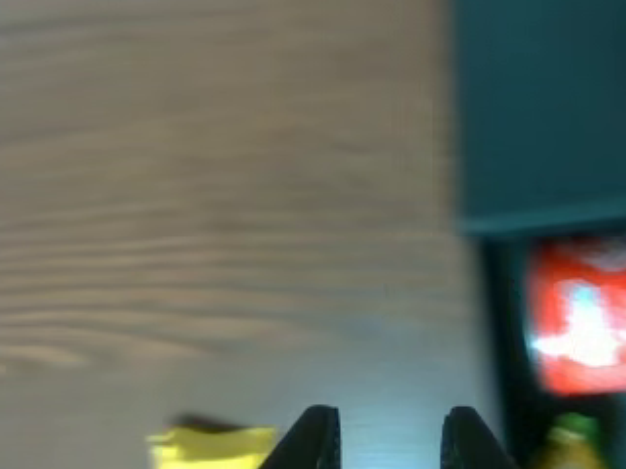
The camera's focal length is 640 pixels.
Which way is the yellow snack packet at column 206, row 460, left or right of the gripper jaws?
left

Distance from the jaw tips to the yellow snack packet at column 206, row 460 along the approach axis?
roughly 173 millimetres

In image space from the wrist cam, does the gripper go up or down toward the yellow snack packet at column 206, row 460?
down

